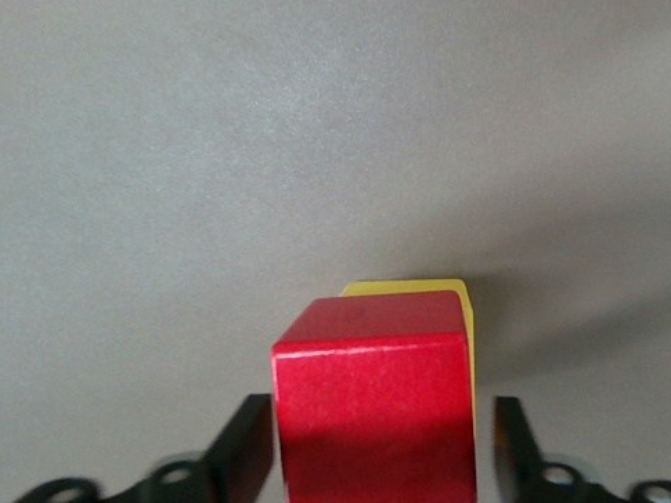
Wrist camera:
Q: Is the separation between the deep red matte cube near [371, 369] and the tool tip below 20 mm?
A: No.
